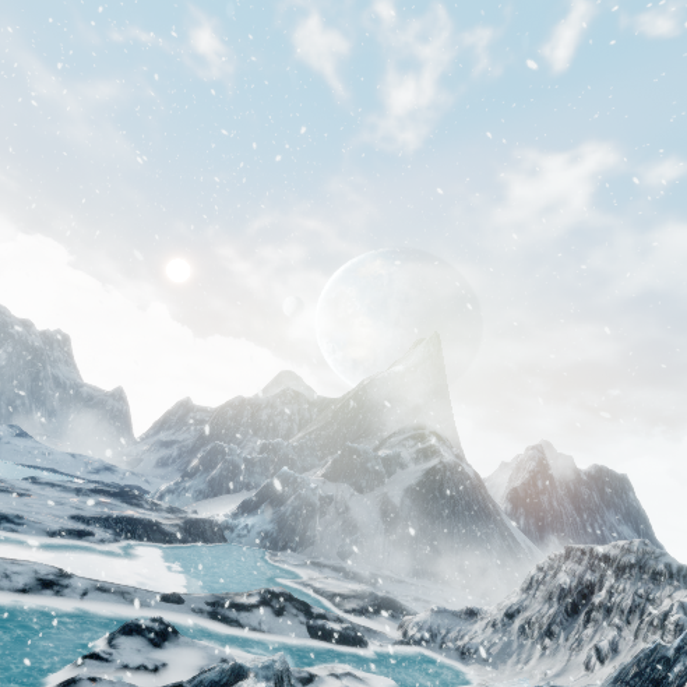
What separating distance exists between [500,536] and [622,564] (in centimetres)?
2593

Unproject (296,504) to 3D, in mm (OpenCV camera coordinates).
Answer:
(-3826, 13176, 36104)

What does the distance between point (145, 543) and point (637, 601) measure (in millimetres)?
21165

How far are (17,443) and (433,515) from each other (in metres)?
56.5

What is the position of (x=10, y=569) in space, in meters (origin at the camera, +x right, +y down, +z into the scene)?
(-8.97, 6.13, 11.78)

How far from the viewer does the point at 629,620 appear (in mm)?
14637

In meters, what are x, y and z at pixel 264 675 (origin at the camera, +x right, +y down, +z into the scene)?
(-1.33, 5.58, 7.51)

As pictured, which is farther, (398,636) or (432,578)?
(432,578)

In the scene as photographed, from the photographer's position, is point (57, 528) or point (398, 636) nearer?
point (398, 636)

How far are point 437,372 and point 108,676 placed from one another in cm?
6572

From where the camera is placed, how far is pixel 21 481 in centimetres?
3252

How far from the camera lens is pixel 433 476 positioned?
140 ft

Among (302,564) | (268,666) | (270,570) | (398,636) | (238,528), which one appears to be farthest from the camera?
(238,528)

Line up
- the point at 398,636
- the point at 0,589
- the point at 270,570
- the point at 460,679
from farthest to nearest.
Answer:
the point at 270,570, the point at 398,636, the point at 460,679, the point at 0,589

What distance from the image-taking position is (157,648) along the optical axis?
32.3ft

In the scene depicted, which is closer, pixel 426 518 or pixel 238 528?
pixel 238 528

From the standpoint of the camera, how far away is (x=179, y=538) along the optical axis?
25.5m

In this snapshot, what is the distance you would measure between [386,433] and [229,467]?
20672mm

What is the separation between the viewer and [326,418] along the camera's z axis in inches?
2540

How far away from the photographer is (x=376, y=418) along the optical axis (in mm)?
62220

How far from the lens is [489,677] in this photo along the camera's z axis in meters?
14.4

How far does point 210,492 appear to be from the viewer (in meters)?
45.2

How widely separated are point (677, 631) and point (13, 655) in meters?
16.8
